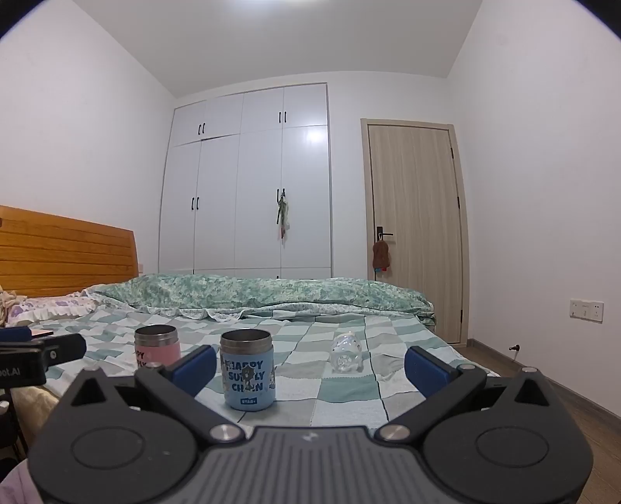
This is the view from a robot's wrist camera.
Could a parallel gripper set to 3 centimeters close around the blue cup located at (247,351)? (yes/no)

no

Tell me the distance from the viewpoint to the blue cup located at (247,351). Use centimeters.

The camera is 37.5 centimeters from the blue cup located at (247,351).

